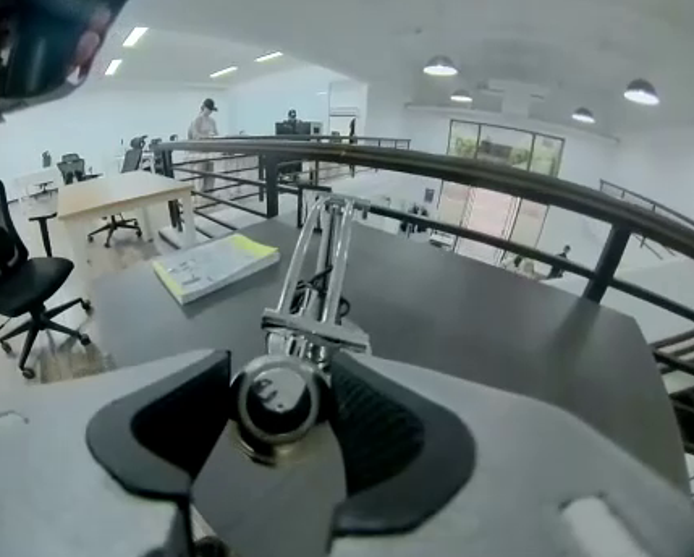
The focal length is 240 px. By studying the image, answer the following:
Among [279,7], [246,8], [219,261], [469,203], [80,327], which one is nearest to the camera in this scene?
[219,261]

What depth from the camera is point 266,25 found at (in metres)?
1.742

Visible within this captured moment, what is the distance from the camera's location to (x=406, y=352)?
0.421m

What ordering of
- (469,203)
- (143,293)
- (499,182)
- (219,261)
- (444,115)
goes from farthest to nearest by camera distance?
1. (469,203)
2. (444,115)
3. (499,182)
4. (219,261)
5. (143,293)

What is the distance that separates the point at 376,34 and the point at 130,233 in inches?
209.83

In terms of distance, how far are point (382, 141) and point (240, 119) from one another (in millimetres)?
3542

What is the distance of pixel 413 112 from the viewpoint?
6.195 metres

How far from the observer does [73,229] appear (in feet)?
2.385

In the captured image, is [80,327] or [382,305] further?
[80,327]

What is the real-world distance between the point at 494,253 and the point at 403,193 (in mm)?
3363

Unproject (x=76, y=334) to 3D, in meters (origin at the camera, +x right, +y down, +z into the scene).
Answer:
(-1.529, 0.431, 0.908)

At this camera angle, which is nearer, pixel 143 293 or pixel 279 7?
pixel 143 293

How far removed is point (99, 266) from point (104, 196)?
44.96 inches

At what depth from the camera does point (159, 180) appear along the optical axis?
128.9 cm

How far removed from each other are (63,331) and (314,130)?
4583 mm

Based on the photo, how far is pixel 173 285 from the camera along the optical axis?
1.382 ft

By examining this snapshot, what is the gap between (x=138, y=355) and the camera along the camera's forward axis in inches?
11.74

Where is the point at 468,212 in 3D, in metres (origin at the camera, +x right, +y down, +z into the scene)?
(3.794, -1.868, 7.321)

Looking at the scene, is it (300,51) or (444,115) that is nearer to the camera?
(300,51)

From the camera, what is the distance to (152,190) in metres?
1.075

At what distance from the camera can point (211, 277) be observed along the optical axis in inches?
18.09

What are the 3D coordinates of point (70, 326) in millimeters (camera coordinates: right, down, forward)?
(-1729, 426, 975)

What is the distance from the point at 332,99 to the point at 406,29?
212.9 centimetres
